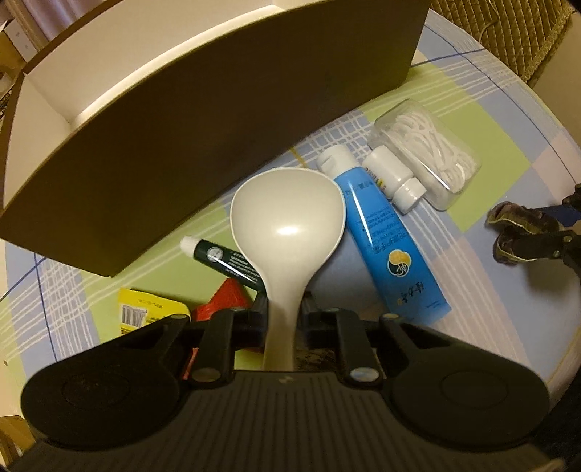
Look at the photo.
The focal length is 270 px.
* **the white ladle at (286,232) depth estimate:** 166 mm.
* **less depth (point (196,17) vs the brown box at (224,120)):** The brown box at (224,120).
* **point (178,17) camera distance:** 241 mm.
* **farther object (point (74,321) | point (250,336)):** Point (74,321).
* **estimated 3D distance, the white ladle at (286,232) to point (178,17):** 311 mm.
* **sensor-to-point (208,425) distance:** 43 mm.
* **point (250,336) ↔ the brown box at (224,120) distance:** 114 mm.
